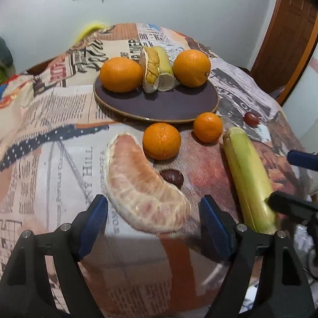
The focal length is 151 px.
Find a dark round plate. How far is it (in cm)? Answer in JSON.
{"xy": [166, 105], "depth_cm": 20.0}
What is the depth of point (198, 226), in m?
0.110
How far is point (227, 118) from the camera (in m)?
0.195
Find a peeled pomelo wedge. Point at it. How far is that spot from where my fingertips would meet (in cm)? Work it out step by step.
Where the fingertips would meet: at (154, 197), depth ~ 13.1 cm
Peeled pomelo wedge: at (142, 188), depth ~ 10.8 cm
Ahead = object depth - fingertip depth = 10.8 - 13.1 = -2.3 cm
Right of the fingertips ~ -0.9 cm
Down from the fingertips ~ -1.2 cm
Total distance = sqrt(ahead**2 + right**2 + down**2) = sqrt((-2.3)**2 + (-0.9)**2 + (-1.2)**2) = 2.7 cm
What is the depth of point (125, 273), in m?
0.087
